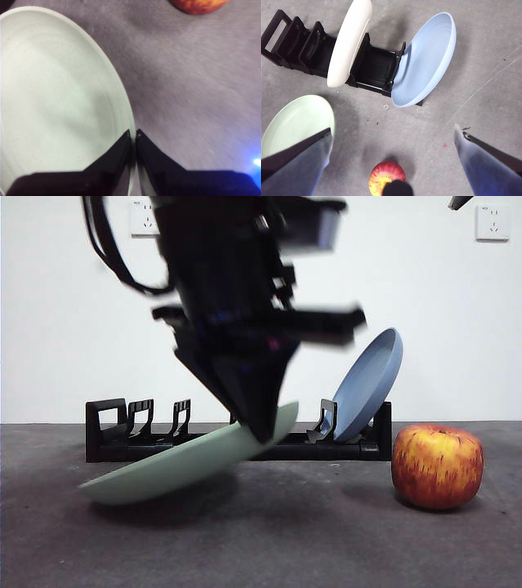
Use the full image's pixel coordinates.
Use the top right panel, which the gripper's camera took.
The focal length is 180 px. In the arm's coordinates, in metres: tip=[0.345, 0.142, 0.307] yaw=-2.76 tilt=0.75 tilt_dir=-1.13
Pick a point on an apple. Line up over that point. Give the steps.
Apple: pixel (387, 175)
Where the gripper would land: (399, 157)
Error right in the picture: about -0.021 m
Error up in the picture: about -0.034 m
Picture right, in the arm's axes = (cos(yaw), sin(yaw)) = (cos(-2.76), sin(-2.76)) = (-0.928, -0.372)
Picture up, in the arm's axes = (-sin(yaw), cos(yaw)) = (0.372, -0.928)
Move = error right * picture right + error up * picture up = -0.021 * (-0.928, -0.372) + (-0.034) * (0.372, -0.928) = (0.007, 0.039) m
Target = tip + move = (0.345, 0.142) + (0.007, 0.039) = (0.352, 0.181) m
Length of the move = sqrt(0.007^2 + 0.039^2) = 0.040 m
Lined up before moving (within 0.02 m)? 0.040 >= 0.02, so no
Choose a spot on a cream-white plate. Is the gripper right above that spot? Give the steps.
Cream-white plate: pixel (351, 41)
Where the gripper would land: (399, 157)
Error right in the picture: about -0.077 m
Error up in the picture: about 0.169 m
Picture right, in the arm's axes = (cos(yaw), sin(yaw)) = (cos(-2.76), sin(-2.76)) = (-0.928, -0.372)
Picture up, in the arm's axes = (-sin(yaw), cos(yaw)) = (0.372, -0.928)
Move = error right * picture right + error up * picture up = -0.077 * (-0.928, -0.372) + 0.169 * (0.372, -0.928) = (0.134, -0.128) m
Target = tip + move = (0.345, 0.142) + (0.134, -0.128) = (0.479, 0.014) m
Length of the move = sqrt(0.134^2 + (-0.128)^2) = 0.185 m
Lined up (within 0.02 m)? 0.185 >= 0.02, so no
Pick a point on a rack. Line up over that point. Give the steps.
Rack: pixel (375, 69)
Where the gripper would land: (399, 157)
Error right in the picture: about -0.061 m
Error up in the picture: about 0.210 m
Picture right, in the arm's axes = (cos(yaw), sin(yaw)) = (cos(-2.76), sin(-2.76)) = (-0.928, -0.372)
Picture up, in the arm's axes = (-sin(yaw), cos(yaw)) = (0.372, -0.928)
Move = error right * picture right + error up * picture up = -0.061 * (-0.928, -0.372) + 0.210 * (0.372, -0.928) = (0.135, -0.172) m
Target = tip + move = (0.345, 0.142) + (0.135, -0.172) = (0.480, -0.030) m
Length of the move = sqrt(0.135^2 + (-0.172)^2) = 0.219 m
Lined up before moving (within 0.02 m)? 0.219 >= 0.02, so no
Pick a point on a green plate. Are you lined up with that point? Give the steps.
Green plate: pixel (297, 118)
Where the gripper would land: (399, 157)
Error right in the picture: about -0.241 m
Error up in the picture: about 0.086 m
Picture right, in the arm's axes = (cos(yaw), sin(yaw)) = (cos(-2.76), sin(-2.76)) = (-0.928, -0.372)
Picture up, in the arm's axes = (-sin(yaw), cos(yaw)) = (0.372, -0.928)
Move = error right * picture right + error up * picture up = -0.241 * (-0.928, -0.372) + 0.086 * (0.372, -0.928) = (0.256, 0.010) m
Target = tip + move = (0.345, 0.142) + (0.256, 0.010) = (0.601, 0.152) m
Length of the move = sqrt(0.256^2 + 0.010^2) = 0.256 m
Lined up (within 0.02 m)? 0.256 >= 0.02, so no
